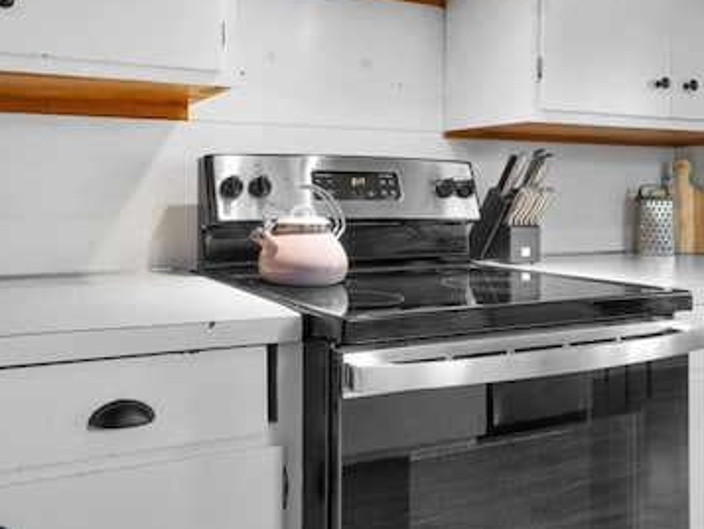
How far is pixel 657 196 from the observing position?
241cm

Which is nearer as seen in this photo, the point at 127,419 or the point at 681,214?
the point at 127,419

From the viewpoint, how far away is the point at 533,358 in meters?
1.29

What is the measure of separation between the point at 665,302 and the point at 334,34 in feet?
3.40

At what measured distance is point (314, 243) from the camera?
1.42m

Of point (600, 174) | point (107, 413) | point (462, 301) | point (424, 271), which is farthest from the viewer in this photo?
point (600, 174)

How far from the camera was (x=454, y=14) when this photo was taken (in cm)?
207

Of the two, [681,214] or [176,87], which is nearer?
[176,87]

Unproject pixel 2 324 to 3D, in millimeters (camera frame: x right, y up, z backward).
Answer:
(-500, -88, -975)

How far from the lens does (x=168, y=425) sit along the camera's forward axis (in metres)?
1.06

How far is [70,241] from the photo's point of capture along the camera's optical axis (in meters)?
1.59

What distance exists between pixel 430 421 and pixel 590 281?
611 millimetres

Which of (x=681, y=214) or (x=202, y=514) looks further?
(x=681, y=214)

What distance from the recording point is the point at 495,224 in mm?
2012

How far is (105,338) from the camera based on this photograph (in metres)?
0.99

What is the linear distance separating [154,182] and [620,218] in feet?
5.17

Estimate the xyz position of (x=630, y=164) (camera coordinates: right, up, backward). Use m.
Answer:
(0.91, 0.34, -2.53)

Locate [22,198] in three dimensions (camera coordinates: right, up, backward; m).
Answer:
(-0.74, 0.15, -1.53)

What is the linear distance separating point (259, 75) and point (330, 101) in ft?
0.71

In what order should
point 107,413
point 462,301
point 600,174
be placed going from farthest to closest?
point 600,174 > point 462,301 > point 107,413

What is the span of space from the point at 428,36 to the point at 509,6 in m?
0.25

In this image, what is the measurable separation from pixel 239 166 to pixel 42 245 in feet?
1.59

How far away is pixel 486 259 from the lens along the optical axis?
6.66 ft
